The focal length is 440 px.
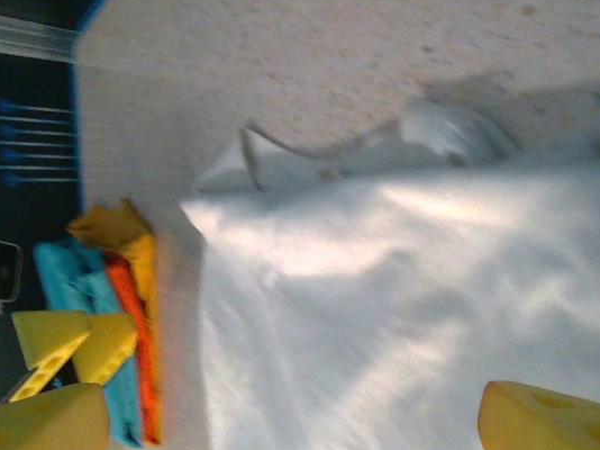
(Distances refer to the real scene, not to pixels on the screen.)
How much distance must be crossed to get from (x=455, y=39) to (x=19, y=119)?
69.5 centimetres

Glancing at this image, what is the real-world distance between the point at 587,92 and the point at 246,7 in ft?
0.70

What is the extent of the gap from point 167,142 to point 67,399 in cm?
34.0

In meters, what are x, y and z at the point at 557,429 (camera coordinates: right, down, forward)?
(0.040, 0.032, 0.068)

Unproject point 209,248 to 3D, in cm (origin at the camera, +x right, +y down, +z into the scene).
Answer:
(-6.1, 1.6, 29.7)

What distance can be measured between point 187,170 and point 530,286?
0.28 m

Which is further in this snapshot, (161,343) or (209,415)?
(161,343)

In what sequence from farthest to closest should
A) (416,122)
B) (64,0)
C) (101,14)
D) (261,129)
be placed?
(64,0) > (101,14) > (261,129) > (416,122)

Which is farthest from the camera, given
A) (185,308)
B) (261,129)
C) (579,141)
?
(185,308)

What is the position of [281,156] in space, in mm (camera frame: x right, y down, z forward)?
(-11, -40, 262)

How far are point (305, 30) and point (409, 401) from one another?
0.19 metres

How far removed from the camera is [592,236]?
0.14 m

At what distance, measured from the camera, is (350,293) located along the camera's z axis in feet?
0.63

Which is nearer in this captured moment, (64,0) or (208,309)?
(208,309)

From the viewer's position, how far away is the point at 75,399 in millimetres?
80

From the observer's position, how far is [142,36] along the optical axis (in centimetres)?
43.0

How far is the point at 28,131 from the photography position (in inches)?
26.22

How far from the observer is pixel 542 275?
0.15m

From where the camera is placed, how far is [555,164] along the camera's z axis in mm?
142

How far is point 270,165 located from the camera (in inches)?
10.72

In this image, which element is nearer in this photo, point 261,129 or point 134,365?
point 261,129

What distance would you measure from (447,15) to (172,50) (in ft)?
0.88

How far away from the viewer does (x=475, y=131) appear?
0.547 ft
